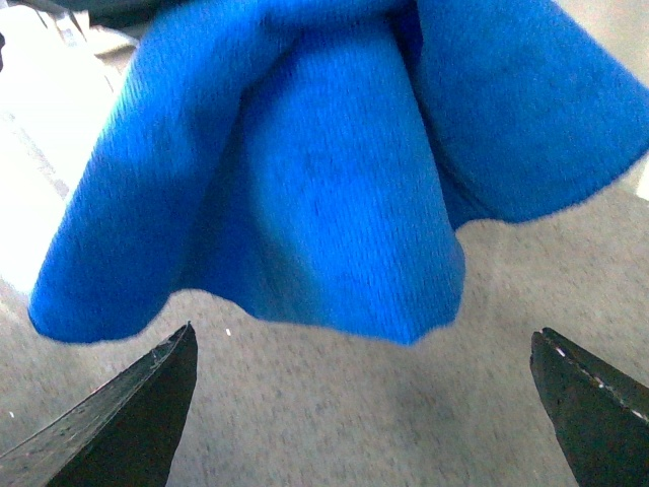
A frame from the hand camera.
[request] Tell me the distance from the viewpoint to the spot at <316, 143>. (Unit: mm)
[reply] 99
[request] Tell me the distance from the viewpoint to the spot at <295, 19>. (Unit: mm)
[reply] 88
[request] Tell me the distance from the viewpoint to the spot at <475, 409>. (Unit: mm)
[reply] 311
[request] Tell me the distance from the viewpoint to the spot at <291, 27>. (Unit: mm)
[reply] 90
